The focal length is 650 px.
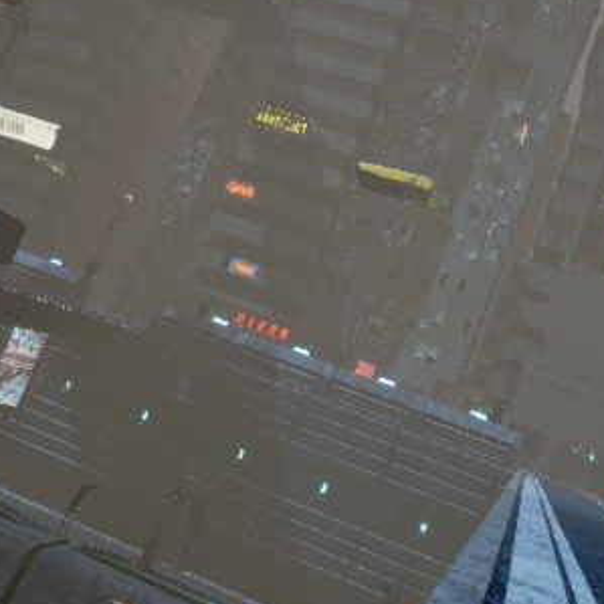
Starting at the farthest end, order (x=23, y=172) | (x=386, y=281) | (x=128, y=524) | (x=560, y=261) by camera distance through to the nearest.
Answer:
1. (x=23, y=172)
2. (x=386, y=281)
3. (x=560, y=261)
4. (x=128, y=524)

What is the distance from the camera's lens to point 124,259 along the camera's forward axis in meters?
73.9

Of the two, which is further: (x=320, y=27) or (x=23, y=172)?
(x=23, y=172)

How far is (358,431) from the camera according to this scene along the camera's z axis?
121 ft

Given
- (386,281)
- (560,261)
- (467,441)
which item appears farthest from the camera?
(386,281)

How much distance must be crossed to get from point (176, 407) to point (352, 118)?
26613mm

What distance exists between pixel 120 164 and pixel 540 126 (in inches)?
1607

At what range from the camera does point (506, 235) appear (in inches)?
1937

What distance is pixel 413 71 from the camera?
5301 cm

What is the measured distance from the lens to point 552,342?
4461 cm

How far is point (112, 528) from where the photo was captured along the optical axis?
134 ft

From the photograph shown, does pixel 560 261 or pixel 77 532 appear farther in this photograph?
pixel 560 261

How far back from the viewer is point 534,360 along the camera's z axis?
44772 millimetres

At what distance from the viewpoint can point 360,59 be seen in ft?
177

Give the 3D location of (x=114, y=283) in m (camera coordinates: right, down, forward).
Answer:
(-18.64, -1.44, 73.64)

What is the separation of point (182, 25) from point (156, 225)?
24859 millimetres

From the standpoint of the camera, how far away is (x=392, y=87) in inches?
2105

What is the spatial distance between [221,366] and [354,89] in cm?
2610

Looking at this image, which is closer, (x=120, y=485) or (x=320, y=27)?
(x=120, y=485)

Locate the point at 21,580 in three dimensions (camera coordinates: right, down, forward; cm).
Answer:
(-858, 893, 2199)

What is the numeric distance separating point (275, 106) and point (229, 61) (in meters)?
7.21

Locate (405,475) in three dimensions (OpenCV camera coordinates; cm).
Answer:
(589, 985, 3528)

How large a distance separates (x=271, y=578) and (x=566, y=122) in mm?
50344
